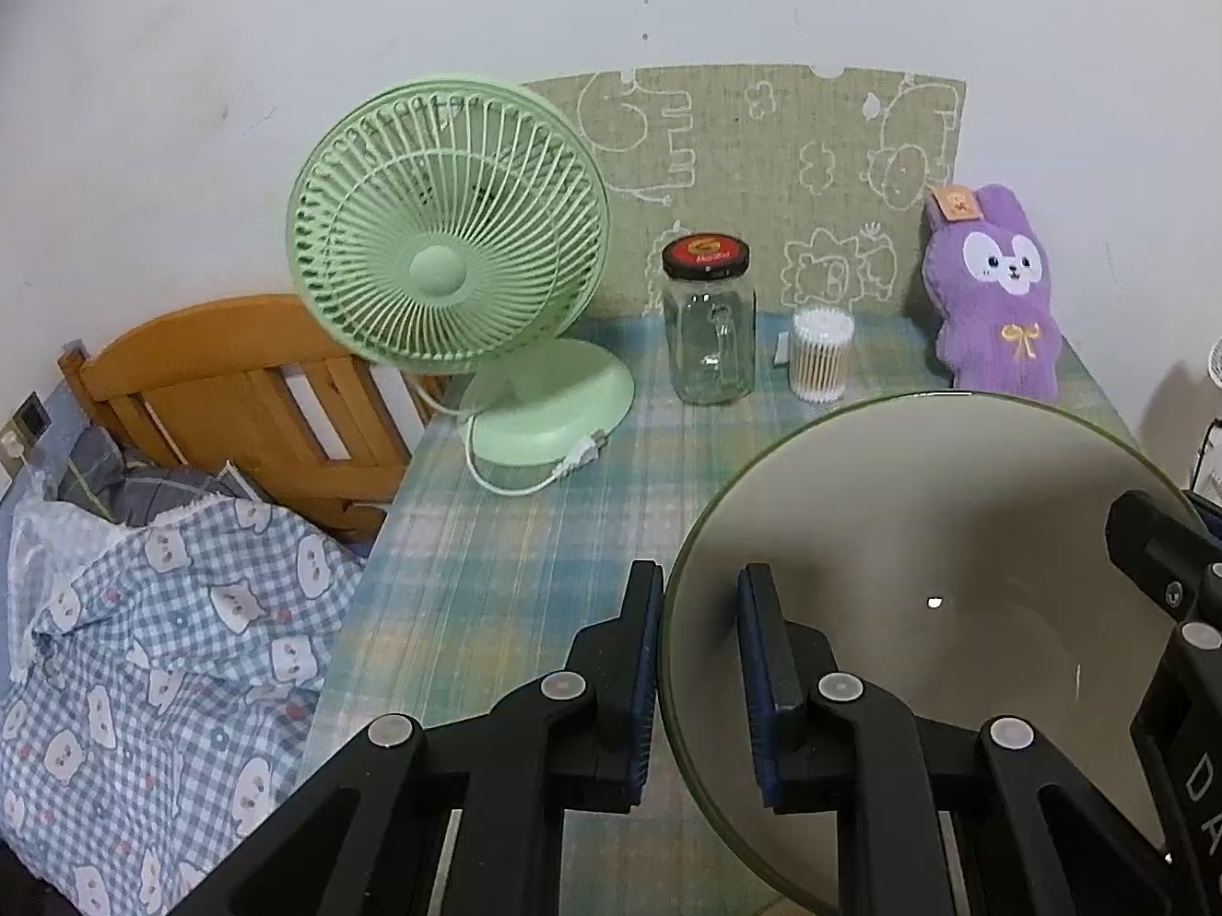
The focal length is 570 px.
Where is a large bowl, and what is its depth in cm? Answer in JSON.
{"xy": [928, 528], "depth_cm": 14.0}
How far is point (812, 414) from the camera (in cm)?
50.5
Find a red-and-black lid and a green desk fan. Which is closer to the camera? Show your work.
Red-and-black lid: at (698, 258), depth: about 43.8 cm
Green desk fan: at (447, 220), depth: about 28.4 cm
Depths: 28.4 < 43.8
Closer to the camera: green desk fan
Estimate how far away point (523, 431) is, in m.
0.479
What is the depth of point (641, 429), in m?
0.502
